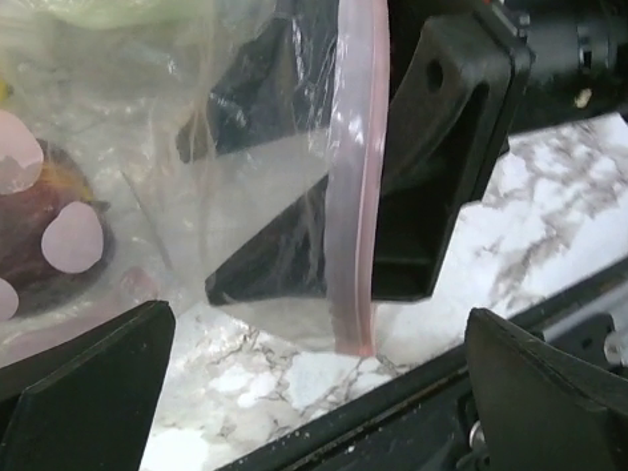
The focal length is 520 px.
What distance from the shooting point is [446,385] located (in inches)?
15.22

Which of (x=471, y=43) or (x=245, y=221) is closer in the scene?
(x=471, y=43)

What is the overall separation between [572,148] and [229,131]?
0.406 metres

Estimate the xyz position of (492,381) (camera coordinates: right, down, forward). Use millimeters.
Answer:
(42, 34, 118)

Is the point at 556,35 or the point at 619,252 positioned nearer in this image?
the point at 556,35

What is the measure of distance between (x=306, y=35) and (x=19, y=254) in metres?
0.119

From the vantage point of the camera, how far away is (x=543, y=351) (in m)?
0.104

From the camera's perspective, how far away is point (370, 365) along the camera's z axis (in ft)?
1.165

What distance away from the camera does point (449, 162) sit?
0.459 ft

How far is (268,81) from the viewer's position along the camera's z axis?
0.493ft

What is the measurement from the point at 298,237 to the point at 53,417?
0.087 m

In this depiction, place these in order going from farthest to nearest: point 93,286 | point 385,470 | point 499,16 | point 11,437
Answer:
point 385,470 > point 93,286 > point 499,16 > point 11,437

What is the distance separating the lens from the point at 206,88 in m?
0.156

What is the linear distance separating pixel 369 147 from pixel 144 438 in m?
0.095

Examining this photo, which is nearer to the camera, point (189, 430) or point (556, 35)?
point (556, 35)

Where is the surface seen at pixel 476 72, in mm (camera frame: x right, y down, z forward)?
(35, -35, 113)

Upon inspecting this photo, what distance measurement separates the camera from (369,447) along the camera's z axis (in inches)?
13.85

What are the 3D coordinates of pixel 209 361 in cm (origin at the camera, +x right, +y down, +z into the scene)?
(-6.0, 7.3, 30.2)

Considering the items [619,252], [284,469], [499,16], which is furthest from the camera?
[619,252]

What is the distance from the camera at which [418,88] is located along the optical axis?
0.128 m

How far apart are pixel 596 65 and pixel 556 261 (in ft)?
1.043

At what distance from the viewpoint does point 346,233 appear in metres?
0.152
